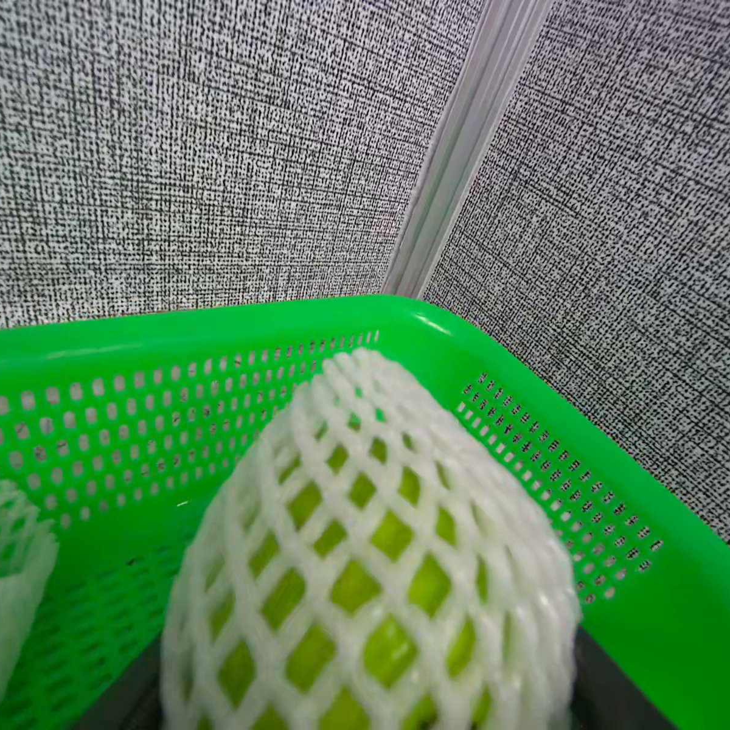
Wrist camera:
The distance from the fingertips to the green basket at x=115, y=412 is 13.4 centimetres.
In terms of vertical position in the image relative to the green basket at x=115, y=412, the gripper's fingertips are further down.
